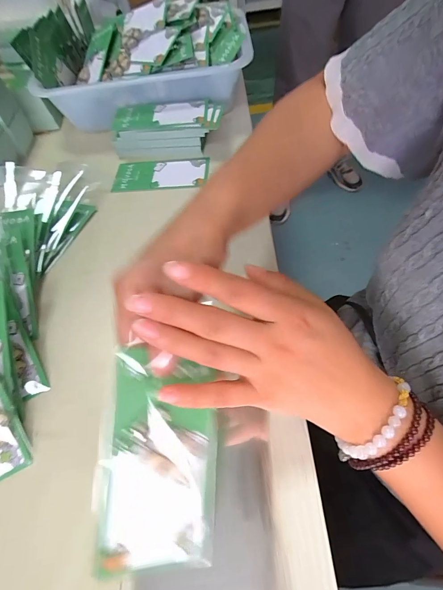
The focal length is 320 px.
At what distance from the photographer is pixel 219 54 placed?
0.461 meters

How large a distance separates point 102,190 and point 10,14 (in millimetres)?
583

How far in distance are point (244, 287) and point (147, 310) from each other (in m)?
0.056

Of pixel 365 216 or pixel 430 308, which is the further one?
pixel 365 216

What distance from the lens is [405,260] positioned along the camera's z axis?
23.5cm

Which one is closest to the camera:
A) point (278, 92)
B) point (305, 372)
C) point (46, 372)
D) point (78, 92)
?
point (305, 372)

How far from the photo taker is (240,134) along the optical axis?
47.4cm

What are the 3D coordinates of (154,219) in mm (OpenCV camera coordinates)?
(-91, -102, 429)

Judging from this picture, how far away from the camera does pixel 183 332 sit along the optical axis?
0.181 meters

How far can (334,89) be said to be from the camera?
0.908ft

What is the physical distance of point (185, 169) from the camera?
44.5 cm

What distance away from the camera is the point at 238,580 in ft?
0.698

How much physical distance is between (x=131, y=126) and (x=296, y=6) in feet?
2.308

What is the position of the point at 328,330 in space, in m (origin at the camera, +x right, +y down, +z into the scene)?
(0.066, 0.022, 0.194)

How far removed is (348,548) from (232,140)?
57.1 cm

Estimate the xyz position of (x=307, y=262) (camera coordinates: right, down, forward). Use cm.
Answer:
(32.5, -12.4, 119.2)

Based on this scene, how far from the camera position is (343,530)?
1.325 feet

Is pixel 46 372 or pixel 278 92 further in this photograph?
pixel 278 92

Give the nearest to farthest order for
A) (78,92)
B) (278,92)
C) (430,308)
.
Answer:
(430,308)
(78,92)
(278,92)

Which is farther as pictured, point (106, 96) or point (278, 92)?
point (278, 92)

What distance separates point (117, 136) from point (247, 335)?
0.399 meters

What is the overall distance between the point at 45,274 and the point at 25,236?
1.91 inches

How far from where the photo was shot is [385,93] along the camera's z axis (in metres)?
0.238
